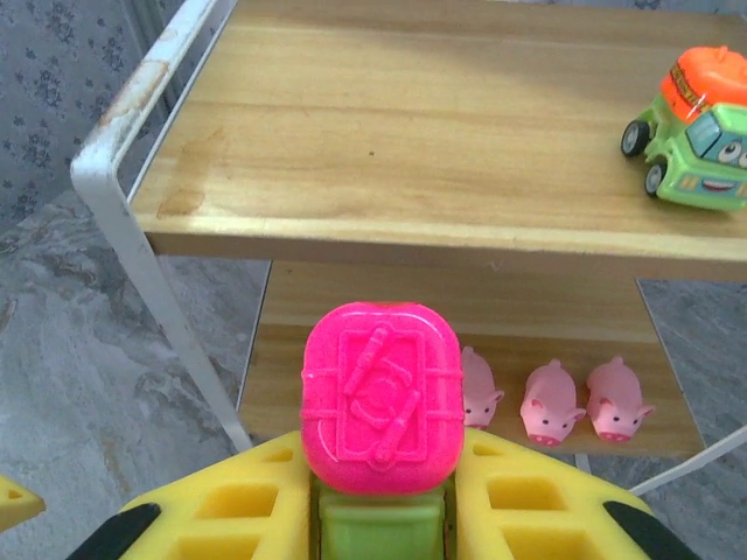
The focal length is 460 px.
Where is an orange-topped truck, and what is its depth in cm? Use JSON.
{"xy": [691, 131], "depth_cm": 14.5}
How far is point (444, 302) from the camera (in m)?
0.340
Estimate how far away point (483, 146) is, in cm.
17.2
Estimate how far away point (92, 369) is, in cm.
46.6
